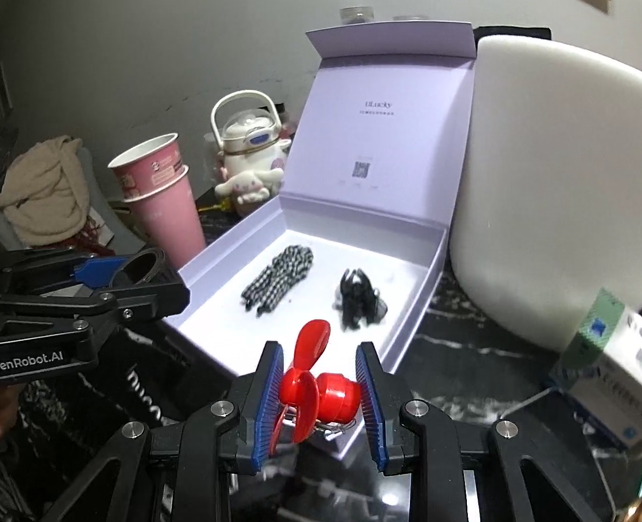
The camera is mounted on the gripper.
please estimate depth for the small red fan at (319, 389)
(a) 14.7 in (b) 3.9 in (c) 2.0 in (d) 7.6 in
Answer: (b) 3.9 in
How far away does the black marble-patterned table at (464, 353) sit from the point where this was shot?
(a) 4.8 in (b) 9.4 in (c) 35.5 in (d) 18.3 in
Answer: (b) 9.4 in
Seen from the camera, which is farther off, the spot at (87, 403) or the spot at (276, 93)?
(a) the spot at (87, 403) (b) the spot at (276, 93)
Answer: (b) the spot at (276, 93)
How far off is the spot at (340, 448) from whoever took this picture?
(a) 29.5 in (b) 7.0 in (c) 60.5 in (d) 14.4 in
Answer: (b) 7.0 in
